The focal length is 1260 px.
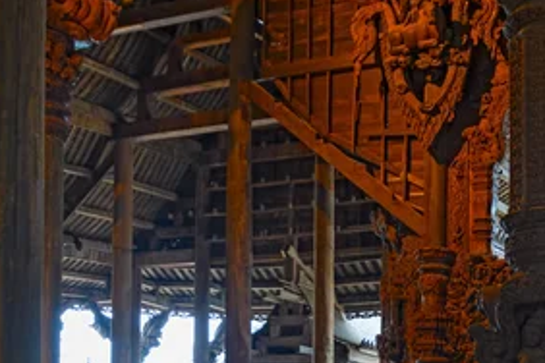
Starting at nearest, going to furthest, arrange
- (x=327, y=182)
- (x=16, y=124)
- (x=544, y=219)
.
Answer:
(x=544, y=219)
(x=16, y=124)
(x=327, y=182)

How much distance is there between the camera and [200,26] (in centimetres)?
2583

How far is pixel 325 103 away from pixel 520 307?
426 inches

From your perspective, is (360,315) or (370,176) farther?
(360,315)

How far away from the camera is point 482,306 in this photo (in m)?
6.47

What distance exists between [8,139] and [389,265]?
9154 mm

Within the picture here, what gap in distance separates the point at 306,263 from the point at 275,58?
10971mm

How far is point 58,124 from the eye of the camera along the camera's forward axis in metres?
12.9

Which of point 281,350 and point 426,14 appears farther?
point 281,350

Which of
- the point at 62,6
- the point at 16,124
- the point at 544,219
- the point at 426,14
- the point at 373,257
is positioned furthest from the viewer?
the point at 373,257

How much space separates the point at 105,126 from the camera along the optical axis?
80.3 feet

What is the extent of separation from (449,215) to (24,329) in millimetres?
8441

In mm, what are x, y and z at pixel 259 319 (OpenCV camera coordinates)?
(-331, 3622, 32873)

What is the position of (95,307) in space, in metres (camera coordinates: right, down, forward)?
(-4.43, 3.18, 31.69)

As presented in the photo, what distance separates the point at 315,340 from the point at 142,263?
8563 millimetres

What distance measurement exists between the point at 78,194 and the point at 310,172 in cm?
511

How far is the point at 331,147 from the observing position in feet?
54.6

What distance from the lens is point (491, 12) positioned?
15259 millimetres

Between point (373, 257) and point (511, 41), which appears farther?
point (373, 257)

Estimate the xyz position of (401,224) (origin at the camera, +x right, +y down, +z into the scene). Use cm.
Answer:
(173, 58, 1683)

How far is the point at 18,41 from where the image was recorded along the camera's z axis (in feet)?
27.9

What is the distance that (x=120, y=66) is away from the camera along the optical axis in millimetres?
25167

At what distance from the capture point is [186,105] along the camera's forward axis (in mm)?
27185
